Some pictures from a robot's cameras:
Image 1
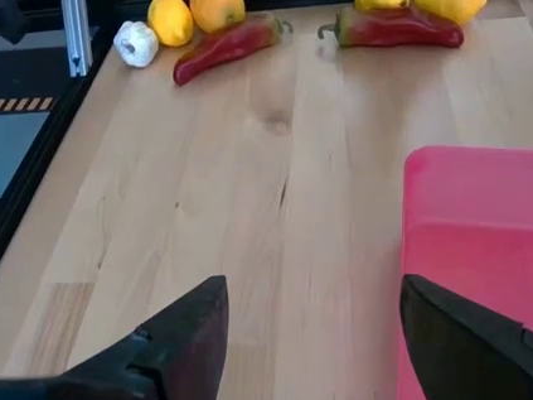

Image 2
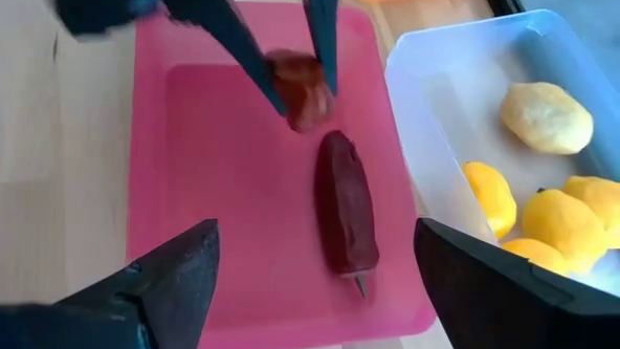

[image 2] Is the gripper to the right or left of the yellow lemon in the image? left
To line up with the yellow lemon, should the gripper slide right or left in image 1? left
